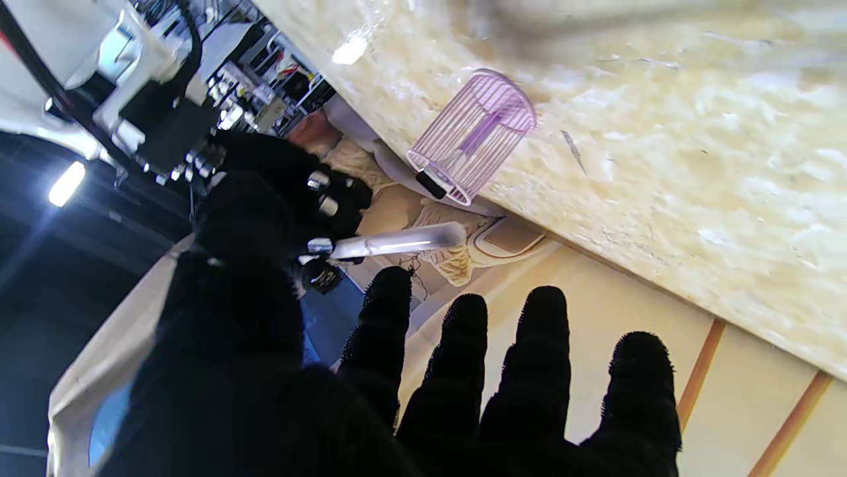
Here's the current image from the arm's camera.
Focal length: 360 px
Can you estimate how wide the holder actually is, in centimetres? ~7.8 cm.
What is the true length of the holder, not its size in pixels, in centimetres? ~11.8 cm.
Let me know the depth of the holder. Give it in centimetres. ~34.4 cm.
